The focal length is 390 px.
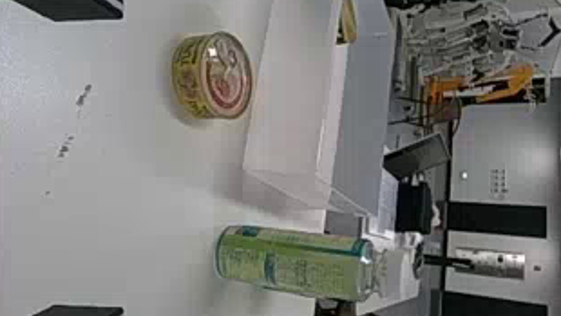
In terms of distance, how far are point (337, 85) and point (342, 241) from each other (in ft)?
1.287

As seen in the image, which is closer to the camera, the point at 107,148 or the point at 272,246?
the point at 107,148

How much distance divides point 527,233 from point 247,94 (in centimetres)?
848.8

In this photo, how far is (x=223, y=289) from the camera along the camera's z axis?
403 millimetres

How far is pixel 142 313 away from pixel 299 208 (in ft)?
0.923

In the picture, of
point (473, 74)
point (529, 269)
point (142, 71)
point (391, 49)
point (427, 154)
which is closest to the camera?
point (142, 71)

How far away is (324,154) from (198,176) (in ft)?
0.994

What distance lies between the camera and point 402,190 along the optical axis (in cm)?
153.0

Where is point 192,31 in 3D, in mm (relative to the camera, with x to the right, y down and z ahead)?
(-77, -113, 357)

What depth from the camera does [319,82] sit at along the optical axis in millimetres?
395

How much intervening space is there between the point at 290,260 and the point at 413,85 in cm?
517.8

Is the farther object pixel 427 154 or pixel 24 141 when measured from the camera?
pixel 427 154

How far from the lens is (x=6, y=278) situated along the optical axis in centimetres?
22.7

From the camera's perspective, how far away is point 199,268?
14.59 inches

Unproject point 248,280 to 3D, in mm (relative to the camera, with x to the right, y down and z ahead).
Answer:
(-29, 117, 376)

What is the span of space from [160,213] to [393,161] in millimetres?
1164

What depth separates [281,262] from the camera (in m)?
0.348

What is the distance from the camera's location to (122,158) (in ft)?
0.962

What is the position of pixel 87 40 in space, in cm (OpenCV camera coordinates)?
(-12.5, -7.7, 26.7)

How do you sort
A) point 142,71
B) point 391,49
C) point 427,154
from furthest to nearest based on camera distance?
point 427,154 → point 391,49 → point 142,71

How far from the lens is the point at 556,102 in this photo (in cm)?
718.1

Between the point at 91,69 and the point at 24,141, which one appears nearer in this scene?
the point at 24,141

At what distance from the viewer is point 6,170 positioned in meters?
0.226
